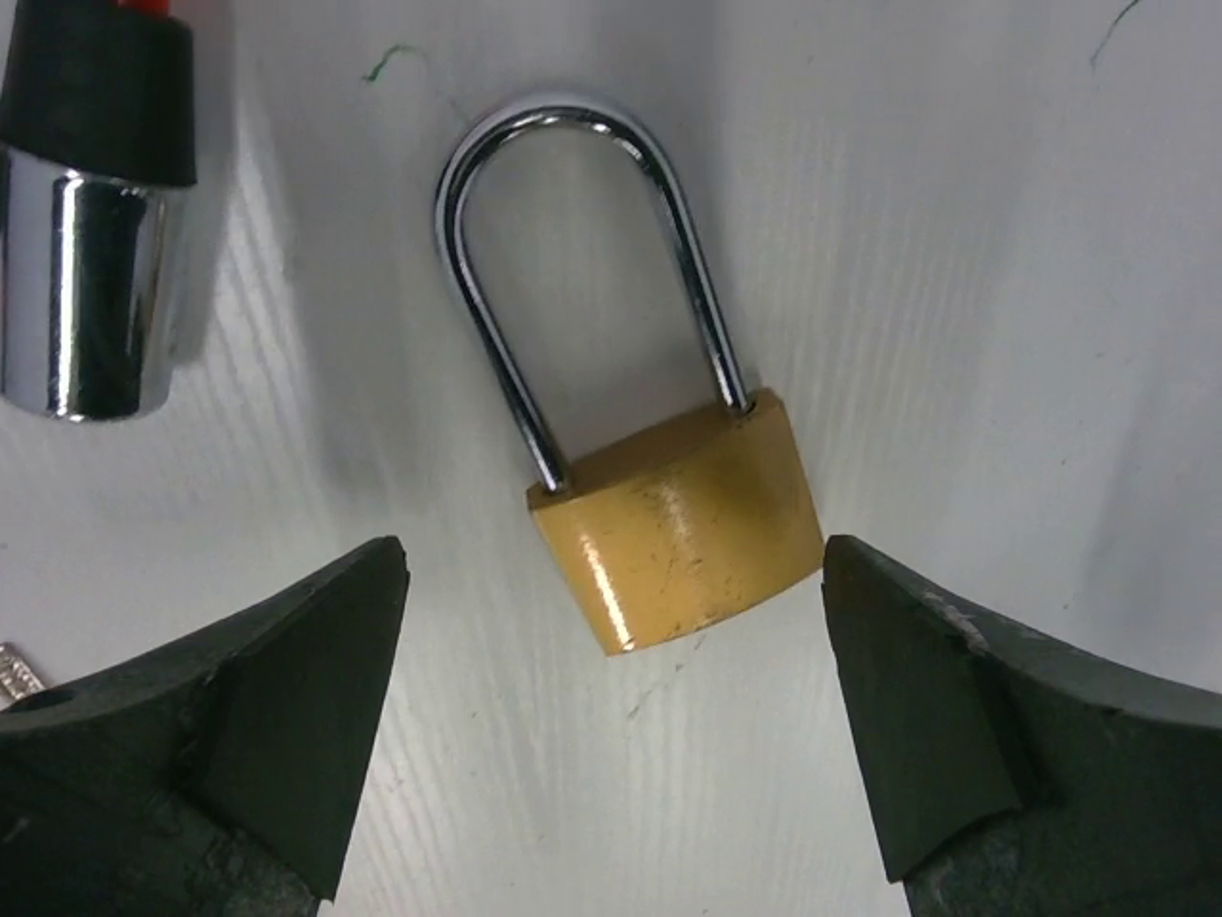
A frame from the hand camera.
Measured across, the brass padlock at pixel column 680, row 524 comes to 4.6 centimeters.
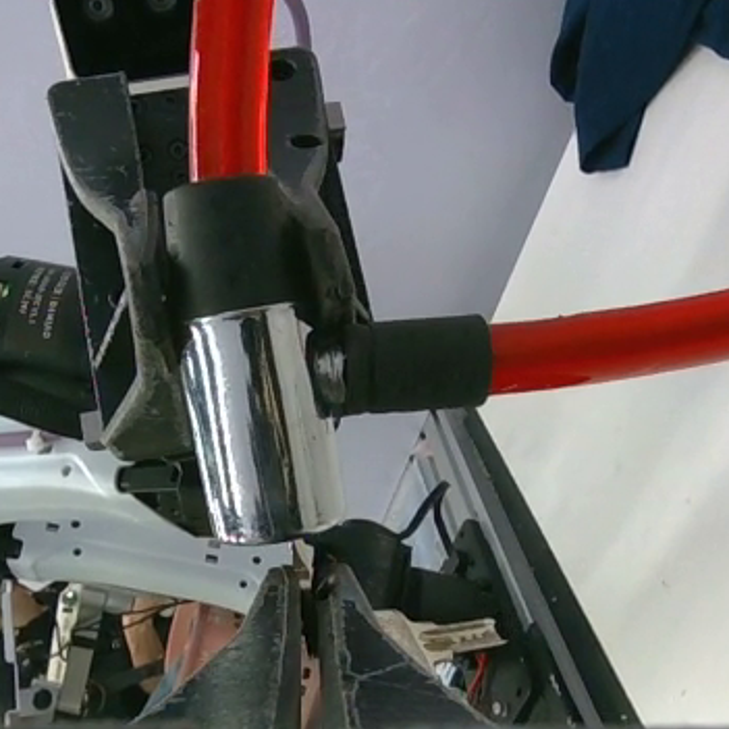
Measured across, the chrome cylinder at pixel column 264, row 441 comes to 2.1 centimeters.
